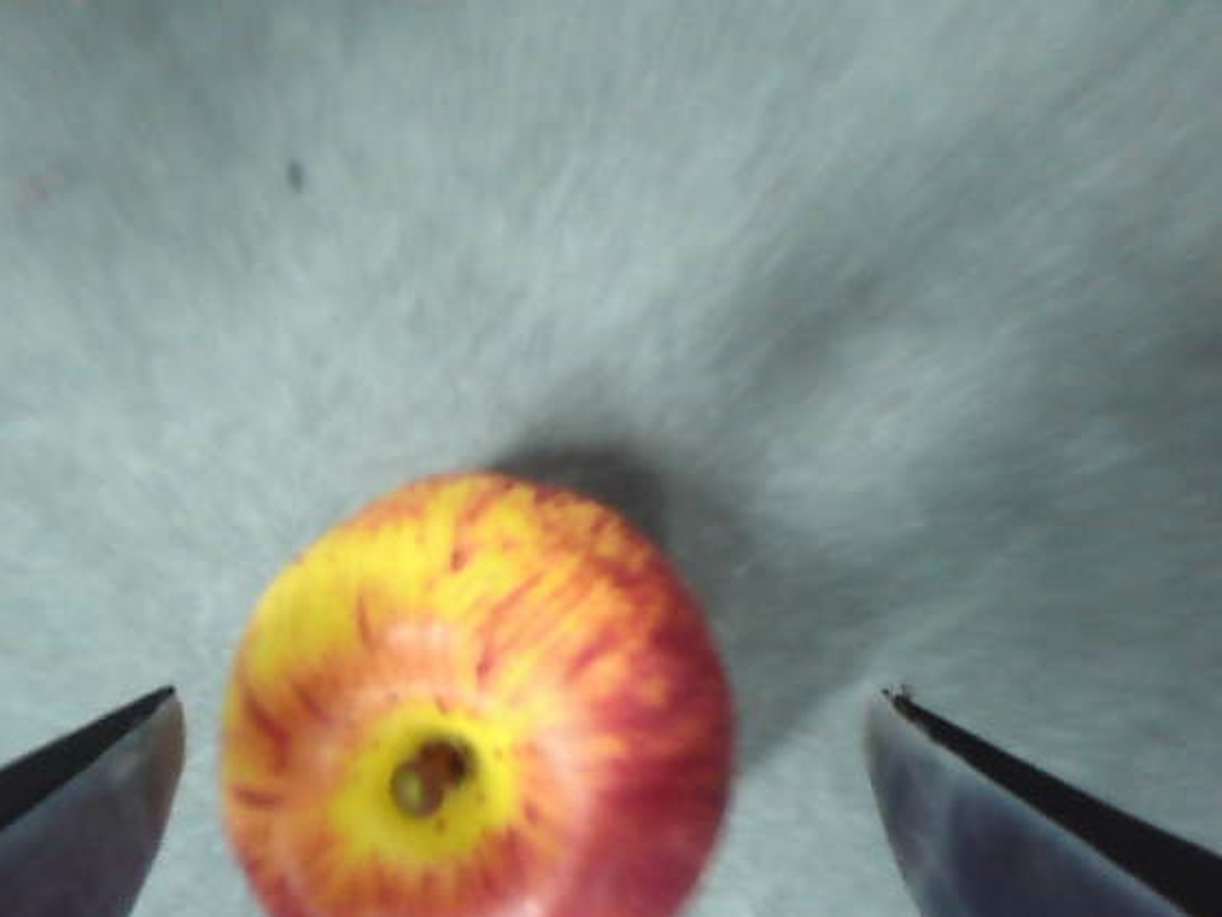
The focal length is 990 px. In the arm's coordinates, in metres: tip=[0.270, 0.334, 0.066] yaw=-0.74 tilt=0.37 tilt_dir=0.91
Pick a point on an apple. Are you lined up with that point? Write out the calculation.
Apple: at (479, 722)
Where the gripper would land: (536, 714)
Error right in the image ≈ -0.007 m
Error up in the image ≈ 0.000 m
Image right, in the arm's axes = (cos(yaw), sin(yaw)) = (cos(-0.74), sin(-0.74)) = (0.738, -0.674)
Image up, in the arm's axes = (-sin(yaw), cos(yaw)) = (0.674, 0.738)
Move = error right × image right + error up × image up = -0.007 × (0.738, -0.674) + 0.000 × (0.674, 0.738) = (-0.005, 0.005) m
New position = tip + move = (0.270, 0.334) + (-0.005, 0.005) = (0.265, 0.339) m
Length of the move = √((-0.005)² + 0.005²) = 0.007 m
Lined up (within 0.02 m)? 0.007 < 0.02, so yes
